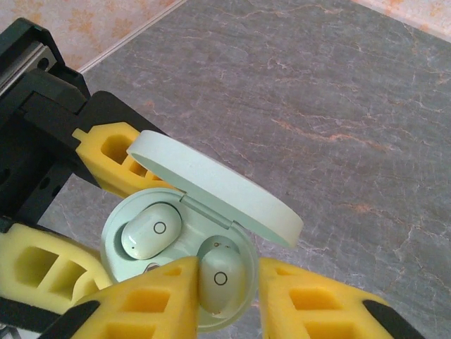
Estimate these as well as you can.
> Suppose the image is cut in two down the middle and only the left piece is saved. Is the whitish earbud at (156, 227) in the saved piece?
yes
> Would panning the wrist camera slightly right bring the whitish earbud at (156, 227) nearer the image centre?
no
